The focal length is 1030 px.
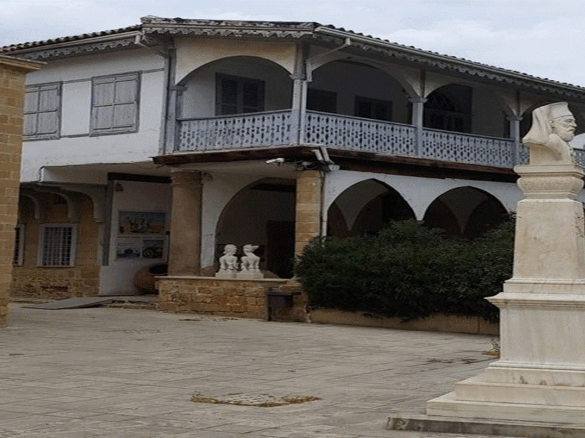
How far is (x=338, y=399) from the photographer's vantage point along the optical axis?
8.93 m

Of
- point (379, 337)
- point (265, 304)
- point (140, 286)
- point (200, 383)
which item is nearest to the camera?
point (200, 383)

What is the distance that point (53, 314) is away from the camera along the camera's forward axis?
2052cm

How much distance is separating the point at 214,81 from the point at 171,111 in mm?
1245

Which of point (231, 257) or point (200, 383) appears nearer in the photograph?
point (200, 383)

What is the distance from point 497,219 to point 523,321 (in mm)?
18347

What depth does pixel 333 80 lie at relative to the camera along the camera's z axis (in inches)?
926

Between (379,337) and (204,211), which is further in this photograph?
(204,211)

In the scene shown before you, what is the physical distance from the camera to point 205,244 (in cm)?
2182

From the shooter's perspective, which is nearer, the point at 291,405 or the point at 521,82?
the point at 291,405

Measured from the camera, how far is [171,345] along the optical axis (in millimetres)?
14008

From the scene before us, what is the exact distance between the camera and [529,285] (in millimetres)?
7672

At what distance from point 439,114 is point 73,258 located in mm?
9428

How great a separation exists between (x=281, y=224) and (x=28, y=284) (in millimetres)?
6525

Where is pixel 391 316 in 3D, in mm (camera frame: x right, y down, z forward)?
(1711, 1682, 17682)

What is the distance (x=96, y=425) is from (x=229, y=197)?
49.1 ft

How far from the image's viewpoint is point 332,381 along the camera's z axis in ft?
33.9

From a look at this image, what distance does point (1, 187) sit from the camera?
55.0 ft

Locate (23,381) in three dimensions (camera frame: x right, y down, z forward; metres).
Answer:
(-2.61, 1.58, 10.00)

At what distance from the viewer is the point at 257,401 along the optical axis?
8.72 meters

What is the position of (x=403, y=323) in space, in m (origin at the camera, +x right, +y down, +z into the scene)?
(1.91, 1.79, 17.55)

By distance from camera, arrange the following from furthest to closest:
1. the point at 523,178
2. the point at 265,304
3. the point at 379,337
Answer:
the point at 265,304 > the point at 379,337 > the point at 523,178

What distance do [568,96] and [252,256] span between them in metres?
8.89
